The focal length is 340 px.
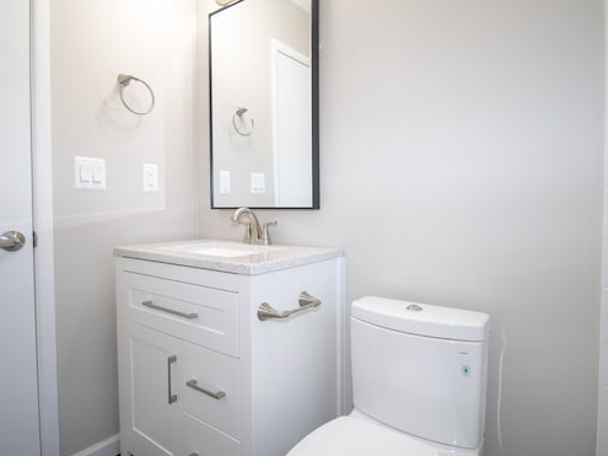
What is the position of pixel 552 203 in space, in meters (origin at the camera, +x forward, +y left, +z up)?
(0.95, -0.70, 0.07)

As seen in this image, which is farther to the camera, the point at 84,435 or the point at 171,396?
the point at 84,435

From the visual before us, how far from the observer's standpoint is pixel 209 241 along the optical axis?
175 cm

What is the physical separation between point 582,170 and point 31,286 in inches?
73.7

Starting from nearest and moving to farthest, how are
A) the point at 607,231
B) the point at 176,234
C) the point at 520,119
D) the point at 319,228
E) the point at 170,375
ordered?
the point at 607,231 → the point at 520,119 → the point at 170,375 → the point at 319,228 → the point at 176,234

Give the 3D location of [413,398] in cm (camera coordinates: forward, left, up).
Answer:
(97, -31, -48)

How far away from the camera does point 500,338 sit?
106 centimetres

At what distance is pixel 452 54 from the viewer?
1.09m

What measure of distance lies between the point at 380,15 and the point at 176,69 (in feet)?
3.47

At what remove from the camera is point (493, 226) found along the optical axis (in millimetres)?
1046

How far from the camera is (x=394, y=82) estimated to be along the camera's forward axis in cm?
122

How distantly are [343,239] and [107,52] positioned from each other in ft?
4.26

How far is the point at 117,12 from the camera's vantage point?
150 cm

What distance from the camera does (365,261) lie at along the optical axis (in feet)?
4.31

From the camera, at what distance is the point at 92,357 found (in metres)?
1.49

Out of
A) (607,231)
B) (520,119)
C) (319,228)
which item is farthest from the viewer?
(319,228)

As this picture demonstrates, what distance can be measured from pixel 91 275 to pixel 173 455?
79 cm

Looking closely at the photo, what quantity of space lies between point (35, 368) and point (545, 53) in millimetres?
2044

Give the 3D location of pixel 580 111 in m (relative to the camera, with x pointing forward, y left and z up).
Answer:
(0.91, -0.75, 0.32)

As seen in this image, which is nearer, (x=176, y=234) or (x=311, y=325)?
(x=311, y=325)

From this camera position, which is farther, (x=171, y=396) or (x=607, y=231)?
(x=171, y=396)

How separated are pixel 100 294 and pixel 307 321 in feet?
3.13

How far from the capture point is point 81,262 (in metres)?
1.44
